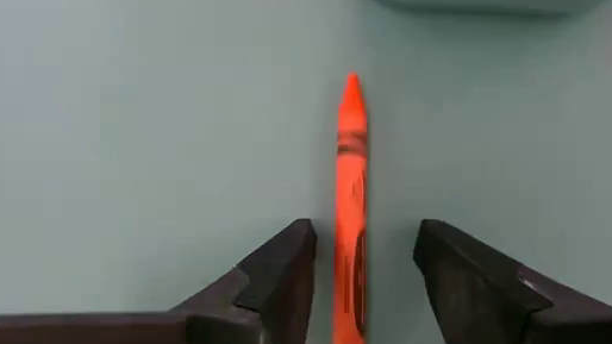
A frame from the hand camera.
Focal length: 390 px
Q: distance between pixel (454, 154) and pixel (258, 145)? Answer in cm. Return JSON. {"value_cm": 5.2}
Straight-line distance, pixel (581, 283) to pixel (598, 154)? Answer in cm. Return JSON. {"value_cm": 3.3}
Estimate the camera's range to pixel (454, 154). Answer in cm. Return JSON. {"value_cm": 9.9}
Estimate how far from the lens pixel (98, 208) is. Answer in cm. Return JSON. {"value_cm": 11.2}
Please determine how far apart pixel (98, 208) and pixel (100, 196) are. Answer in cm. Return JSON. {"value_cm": 0.3}
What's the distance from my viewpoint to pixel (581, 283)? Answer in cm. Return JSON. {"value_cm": 9.2}
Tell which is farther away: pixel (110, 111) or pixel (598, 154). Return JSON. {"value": "pixel (110, 111)"}
